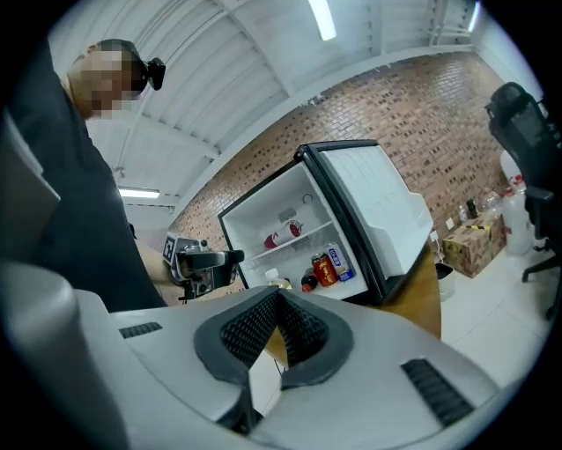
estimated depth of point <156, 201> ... 2338 mm
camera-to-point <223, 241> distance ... 2064 mm
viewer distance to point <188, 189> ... 2532 mm
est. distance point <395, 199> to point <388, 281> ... 287 mm
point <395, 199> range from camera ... 384 mm
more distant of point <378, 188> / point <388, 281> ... point <378, 188>
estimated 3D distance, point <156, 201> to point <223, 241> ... 2083 mm
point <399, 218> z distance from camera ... 355 mm
